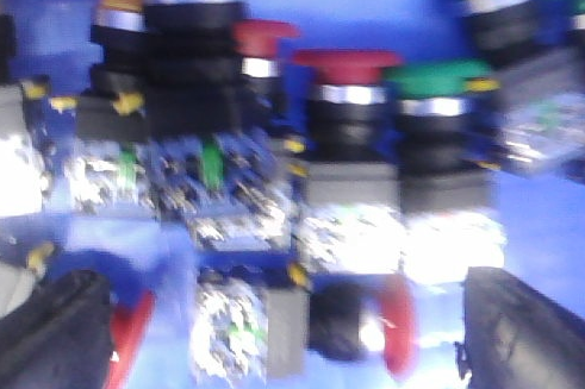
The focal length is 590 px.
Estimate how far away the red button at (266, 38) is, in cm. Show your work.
Actual size ≈ 1.1 cm
Opposite edges: (265, 57), (267, 20)
Size in pixels = √((267 - 265)² + (57 - 20)²) = 37 px
Depth = focal length × actual size / size in pixels = 590 × 1.1 / 37 = 17.5 cm
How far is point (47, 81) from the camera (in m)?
0.176
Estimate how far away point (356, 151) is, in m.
0.185
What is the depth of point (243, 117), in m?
0.167
